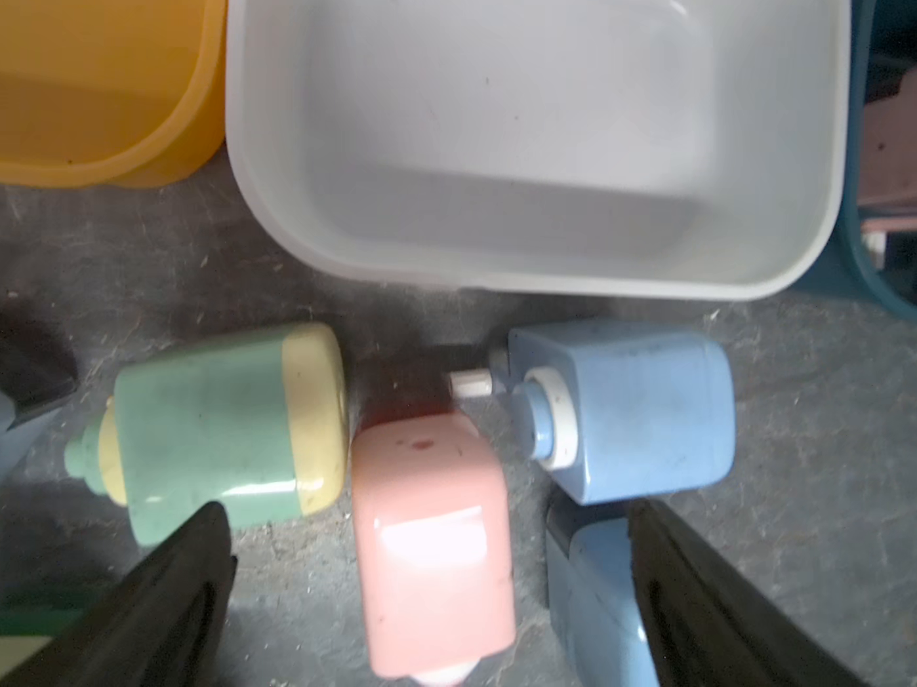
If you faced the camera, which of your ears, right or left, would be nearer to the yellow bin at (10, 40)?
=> right
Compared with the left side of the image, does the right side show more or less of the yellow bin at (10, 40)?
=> less
